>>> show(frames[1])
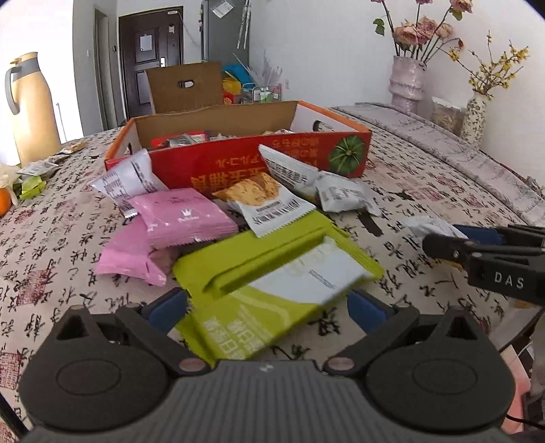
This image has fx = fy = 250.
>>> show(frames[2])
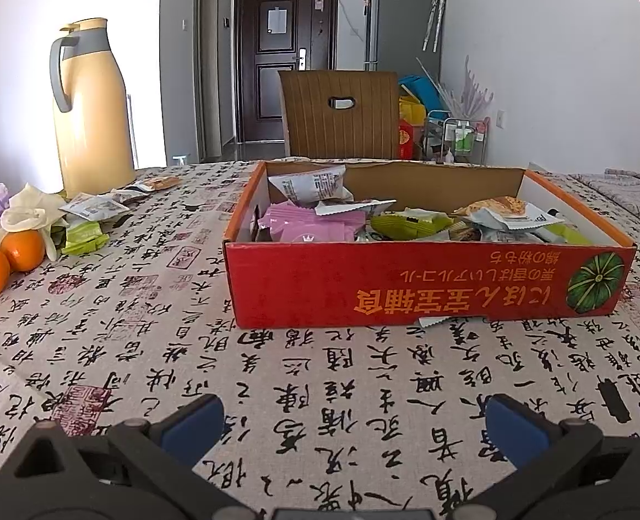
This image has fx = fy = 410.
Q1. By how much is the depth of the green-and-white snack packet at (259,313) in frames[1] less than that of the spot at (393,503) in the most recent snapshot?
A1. 2.7 cm

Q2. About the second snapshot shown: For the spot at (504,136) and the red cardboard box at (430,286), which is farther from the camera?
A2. The spot at (504,136)

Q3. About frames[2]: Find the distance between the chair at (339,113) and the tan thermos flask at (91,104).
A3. 82.2 cm

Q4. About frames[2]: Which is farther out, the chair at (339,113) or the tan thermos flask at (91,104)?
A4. The chair

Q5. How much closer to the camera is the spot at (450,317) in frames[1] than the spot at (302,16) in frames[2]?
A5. 405.0 cm

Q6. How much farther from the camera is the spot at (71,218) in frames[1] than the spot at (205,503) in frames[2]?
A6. 19.2 cm

